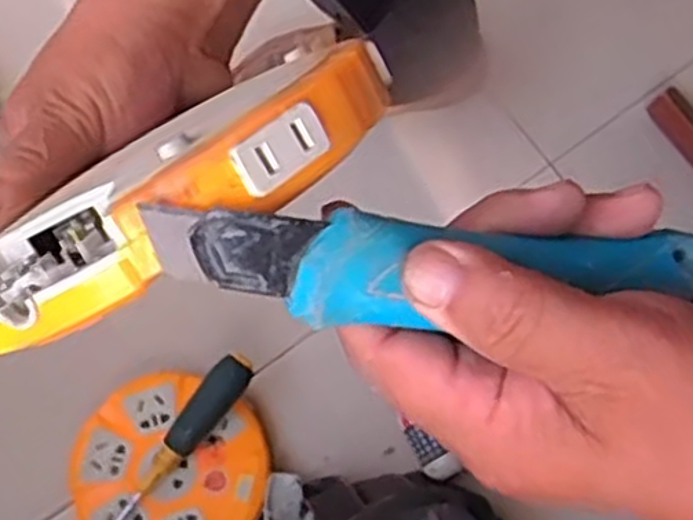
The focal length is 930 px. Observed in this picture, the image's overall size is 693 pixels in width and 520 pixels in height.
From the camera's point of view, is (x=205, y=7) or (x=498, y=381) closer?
(x=498, y=381)

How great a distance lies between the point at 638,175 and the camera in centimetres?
83.8

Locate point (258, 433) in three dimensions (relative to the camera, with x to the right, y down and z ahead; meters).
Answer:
(-0.071, 0.141, 0.755)

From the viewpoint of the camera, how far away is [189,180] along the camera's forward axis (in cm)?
23.6

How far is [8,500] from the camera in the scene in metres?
0.772

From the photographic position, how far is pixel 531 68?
2.833ft

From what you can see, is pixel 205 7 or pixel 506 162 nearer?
pixel 205 7

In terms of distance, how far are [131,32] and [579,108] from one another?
1.977 ft

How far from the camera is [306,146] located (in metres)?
0.250

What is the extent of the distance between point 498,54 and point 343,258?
668 millimetres

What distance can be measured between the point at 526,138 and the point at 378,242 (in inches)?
25.32

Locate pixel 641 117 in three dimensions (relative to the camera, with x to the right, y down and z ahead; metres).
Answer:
(0.271, -0.131, 0.846)

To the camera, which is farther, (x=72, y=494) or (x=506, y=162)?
(x=506, y=162)

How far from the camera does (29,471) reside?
0.780 meters

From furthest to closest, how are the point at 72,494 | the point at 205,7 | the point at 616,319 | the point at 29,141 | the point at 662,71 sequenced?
the point at 662,71
the point at 72,494
the point at 205,7
the point at 29,141
the point at 616,319

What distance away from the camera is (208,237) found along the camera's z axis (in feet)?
0.772

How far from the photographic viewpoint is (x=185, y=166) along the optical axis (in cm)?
23.7

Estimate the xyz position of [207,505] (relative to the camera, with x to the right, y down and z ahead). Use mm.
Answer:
(-110, 195, 740)

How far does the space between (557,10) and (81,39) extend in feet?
2.043

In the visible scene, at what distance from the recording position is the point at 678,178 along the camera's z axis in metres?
0.828

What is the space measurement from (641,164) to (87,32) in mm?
622

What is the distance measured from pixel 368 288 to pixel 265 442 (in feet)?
1.762

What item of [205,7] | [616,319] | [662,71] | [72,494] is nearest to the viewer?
[616,319]
